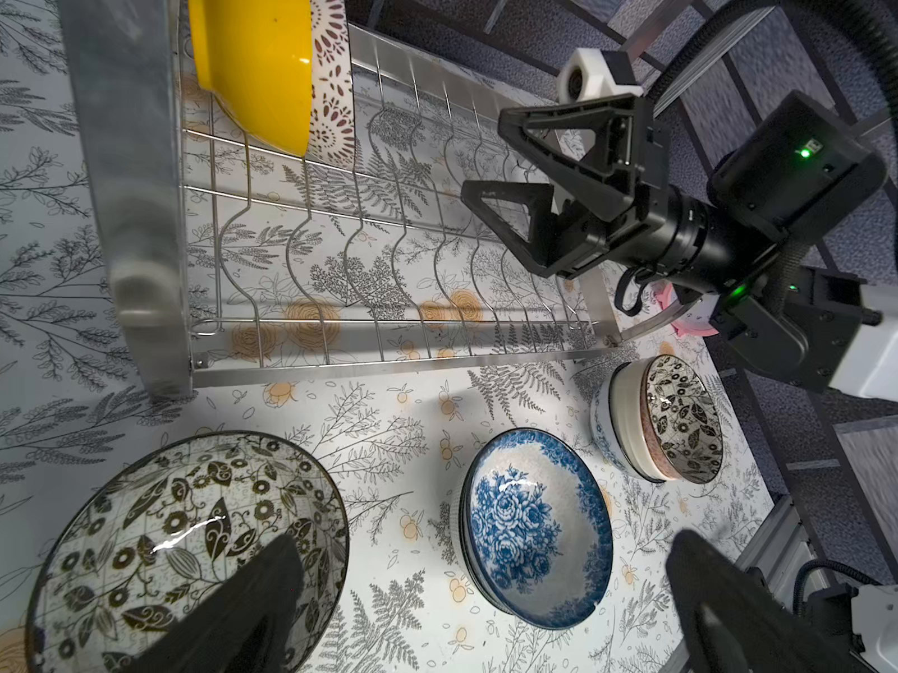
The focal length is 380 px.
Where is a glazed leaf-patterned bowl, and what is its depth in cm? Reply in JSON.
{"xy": [166, 531], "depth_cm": 19.8}
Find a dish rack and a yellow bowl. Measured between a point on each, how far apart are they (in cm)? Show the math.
Dish rack: at (290, 312), depth ≈ 28.5 cm
Yellow bowl: at (252, 36), depth ≈ 21.1 cm
Difference across the image ≈ 14.1 cm
Depth difference = 28.5 − 21.1 = 7.4 cm
Total distance = √(difference across the image² + depth difference²) = √(14.1² + 7.4²) = 15.9 cm
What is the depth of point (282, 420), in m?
0.259
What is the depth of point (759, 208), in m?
0.228
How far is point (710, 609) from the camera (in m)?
0.077
